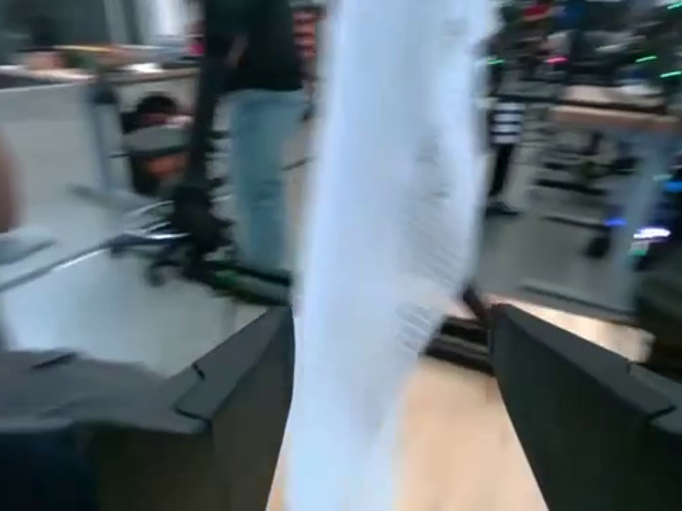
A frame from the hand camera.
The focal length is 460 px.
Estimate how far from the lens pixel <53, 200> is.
284.7cm.

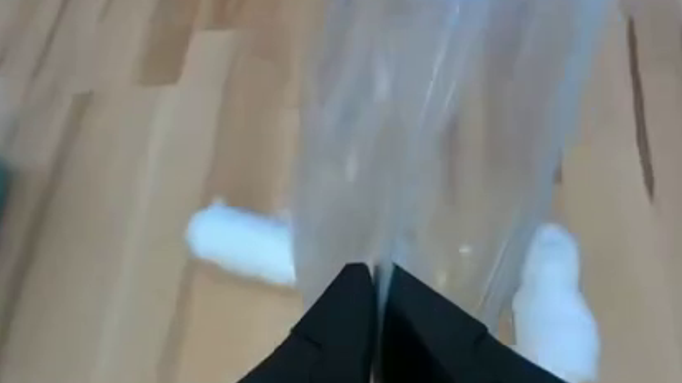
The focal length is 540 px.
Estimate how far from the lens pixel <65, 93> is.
40.6cm.

